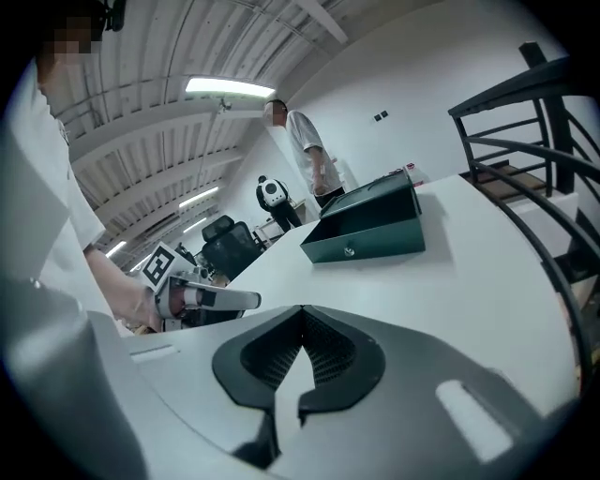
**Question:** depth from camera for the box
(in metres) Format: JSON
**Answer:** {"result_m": 0.21}

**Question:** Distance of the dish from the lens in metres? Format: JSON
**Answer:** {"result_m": null}

